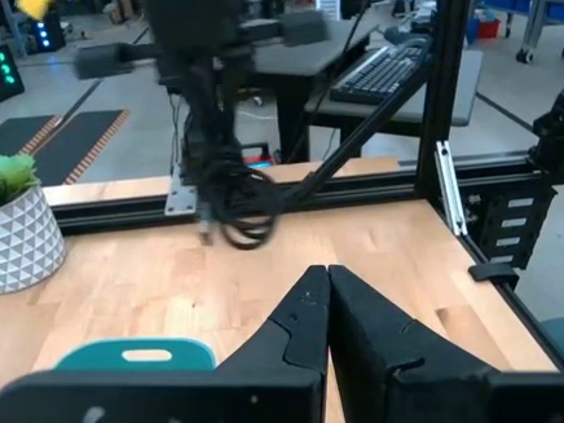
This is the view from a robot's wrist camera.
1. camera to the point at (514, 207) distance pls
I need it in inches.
Looks like 30.1 in.
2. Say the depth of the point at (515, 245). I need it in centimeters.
That's 81.1 cm.
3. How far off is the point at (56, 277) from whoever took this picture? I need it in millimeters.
That's 609 mm.
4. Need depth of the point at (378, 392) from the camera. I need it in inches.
Close to 2.5 in.
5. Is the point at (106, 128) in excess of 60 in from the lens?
Yes
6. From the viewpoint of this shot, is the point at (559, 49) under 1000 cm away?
Yes
